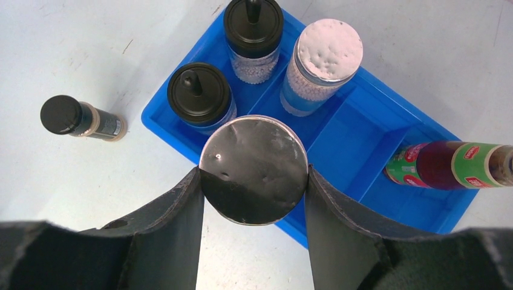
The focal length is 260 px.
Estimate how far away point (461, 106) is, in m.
0.38
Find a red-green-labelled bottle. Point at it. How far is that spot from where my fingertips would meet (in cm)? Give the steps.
Where the fingertips would meet: pixel (255, 174), depth ≈ 14.9 cm
Red-green-labelled bottle: pixel (449, 165), depth ≈ 23.9 cm
Ahead = object depth − fingertip depth = 23.9 − 14.9 = 9.0 cm
Right of the fingertips ≈ 17.8 cm
Down from the fingertips ≈ 0.2 cm
Total distance = √(ahead² + right² + down²) = √(9.0² + 17.8² + 0.2²) = 19.9 cm
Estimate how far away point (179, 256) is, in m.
0.09
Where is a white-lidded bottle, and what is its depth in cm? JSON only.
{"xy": [326, 57], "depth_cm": 21.9}
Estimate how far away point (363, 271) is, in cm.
6.4
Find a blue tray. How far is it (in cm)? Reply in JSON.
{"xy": [368, 122], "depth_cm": 36.7}
